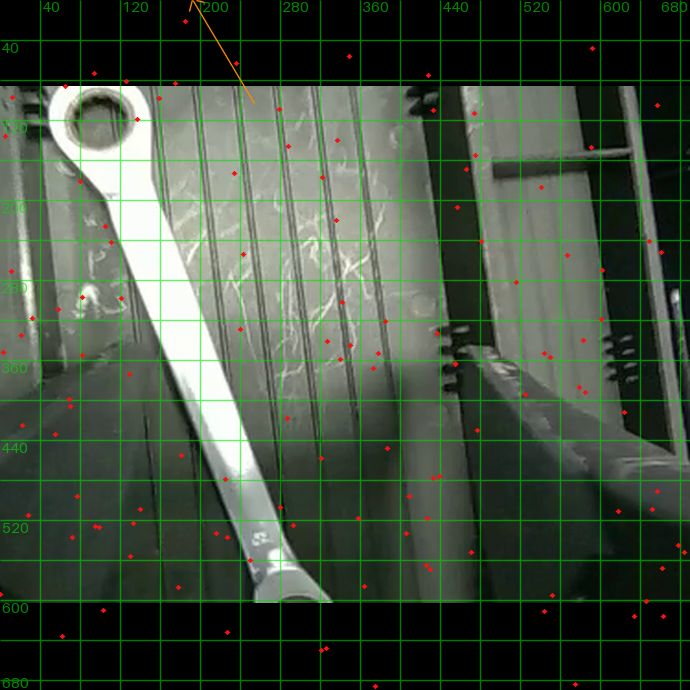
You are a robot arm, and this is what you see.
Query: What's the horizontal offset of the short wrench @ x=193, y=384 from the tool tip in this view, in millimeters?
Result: 24 left
